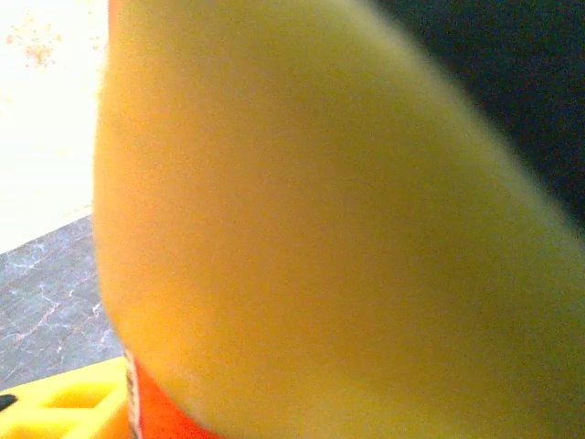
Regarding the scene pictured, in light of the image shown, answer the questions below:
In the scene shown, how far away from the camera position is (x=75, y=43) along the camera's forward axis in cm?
44.7

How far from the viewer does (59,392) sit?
6.8cm

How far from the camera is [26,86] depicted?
42.1cm

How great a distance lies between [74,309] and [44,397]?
0.38m

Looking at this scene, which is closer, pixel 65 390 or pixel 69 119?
pixel 65 390

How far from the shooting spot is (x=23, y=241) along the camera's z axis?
1.508 ft

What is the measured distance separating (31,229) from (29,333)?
184mm

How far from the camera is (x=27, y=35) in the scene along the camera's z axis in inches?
15.81

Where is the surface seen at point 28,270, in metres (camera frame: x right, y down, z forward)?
(-0.306, 0.059, 0.420)

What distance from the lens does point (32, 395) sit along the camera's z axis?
65 millimetres

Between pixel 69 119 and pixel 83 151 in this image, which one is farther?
pixel 83 151

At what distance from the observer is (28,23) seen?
39.8 centimetres

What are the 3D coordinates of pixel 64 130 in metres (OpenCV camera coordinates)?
(-0.302, -0.121, 0.481)

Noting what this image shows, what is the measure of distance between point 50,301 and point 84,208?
7.37 inches

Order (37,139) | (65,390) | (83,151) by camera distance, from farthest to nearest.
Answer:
(83,151) > (37,139) > (65,390)

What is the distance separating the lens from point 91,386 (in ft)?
0.23

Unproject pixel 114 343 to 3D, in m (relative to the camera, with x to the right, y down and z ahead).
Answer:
(-0.177, 0.126, 0.364)

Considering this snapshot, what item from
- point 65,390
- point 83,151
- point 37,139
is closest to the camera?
point 65,390

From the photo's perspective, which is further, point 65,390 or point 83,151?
point 83,151

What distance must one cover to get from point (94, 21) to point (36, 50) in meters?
0.08

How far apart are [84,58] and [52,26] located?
0.05 meters

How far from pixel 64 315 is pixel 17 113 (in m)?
0.25

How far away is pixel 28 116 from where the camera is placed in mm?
437
